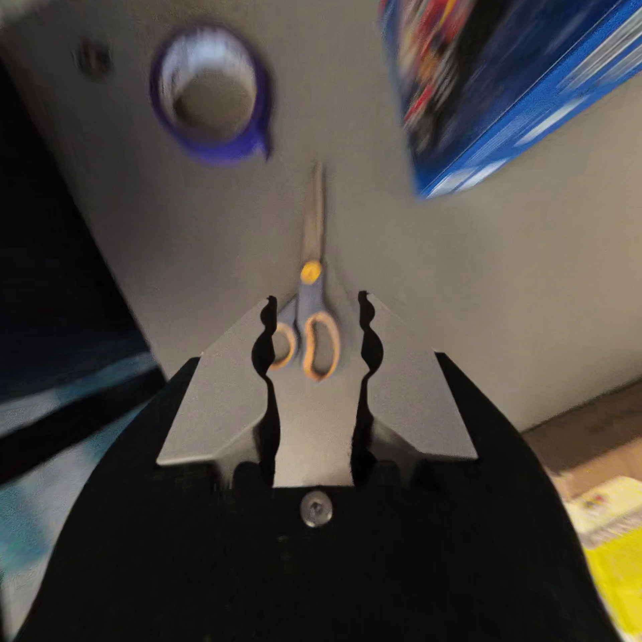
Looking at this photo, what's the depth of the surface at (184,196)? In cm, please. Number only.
25.7
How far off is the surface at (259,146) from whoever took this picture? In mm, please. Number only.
248
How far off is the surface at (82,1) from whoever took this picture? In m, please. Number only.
0.238
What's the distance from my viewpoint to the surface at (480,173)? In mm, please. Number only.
226
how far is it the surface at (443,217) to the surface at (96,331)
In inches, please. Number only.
14.1
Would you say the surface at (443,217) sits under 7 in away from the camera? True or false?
false
